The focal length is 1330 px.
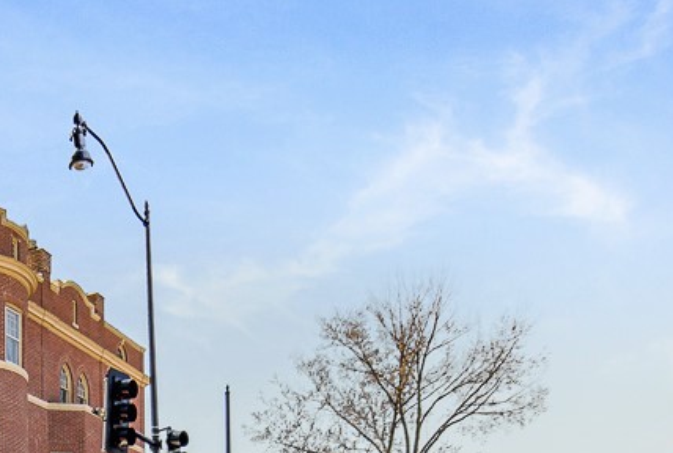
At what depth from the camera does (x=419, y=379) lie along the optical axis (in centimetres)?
5220

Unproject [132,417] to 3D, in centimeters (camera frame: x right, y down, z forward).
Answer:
(-341, 320, 2212)

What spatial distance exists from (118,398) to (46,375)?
1824 cm

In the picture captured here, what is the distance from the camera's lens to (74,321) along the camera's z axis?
43018 millimetres

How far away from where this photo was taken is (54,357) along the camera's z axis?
4077 cm

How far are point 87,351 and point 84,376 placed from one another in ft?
2.84

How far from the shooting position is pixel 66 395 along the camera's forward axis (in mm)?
41479

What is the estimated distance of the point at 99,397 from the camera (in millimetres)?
44804

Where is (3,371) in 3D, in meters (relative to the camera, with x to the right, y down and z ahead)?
(-9.01, 3.95, 35.58)

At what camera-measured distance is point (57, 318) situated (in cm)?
4088

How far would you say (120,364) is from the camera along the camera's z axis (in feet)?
153

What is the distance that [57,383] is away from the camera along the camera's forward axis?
134 feet

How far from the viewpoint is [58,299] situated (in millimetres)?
41623

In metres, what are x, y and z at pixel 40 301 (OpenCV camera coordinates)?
(-8.99, 2.27, 39.91)
